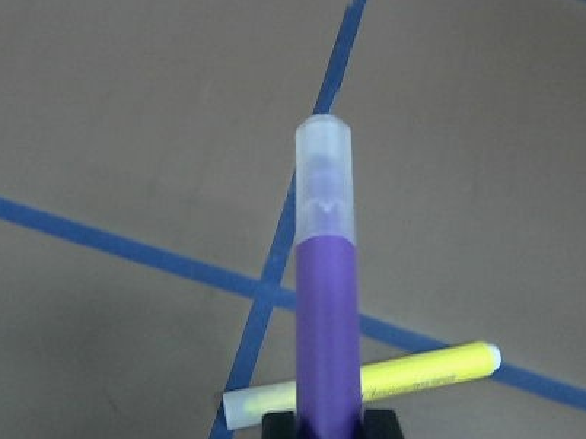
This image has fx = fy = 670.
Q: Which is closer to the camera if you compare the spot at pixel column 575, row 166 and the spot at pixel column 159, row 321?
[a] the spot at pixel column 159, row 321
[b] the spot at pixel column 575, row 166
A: a
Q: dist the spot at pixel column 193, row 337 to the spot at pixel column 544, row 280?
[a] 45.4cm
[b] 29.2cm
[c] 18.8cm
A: c
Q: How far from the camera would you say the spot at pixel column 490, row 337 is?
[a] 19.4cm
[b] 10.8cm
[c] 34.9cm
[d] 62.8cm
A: c
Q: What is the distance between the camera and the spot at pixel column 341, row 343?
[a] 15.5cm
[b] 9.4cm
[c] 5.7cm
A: a
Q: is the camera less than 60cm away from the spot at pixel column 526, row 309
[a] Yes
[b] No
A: a
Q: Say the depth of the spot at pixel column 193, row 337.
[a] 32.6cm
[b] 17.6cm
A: a
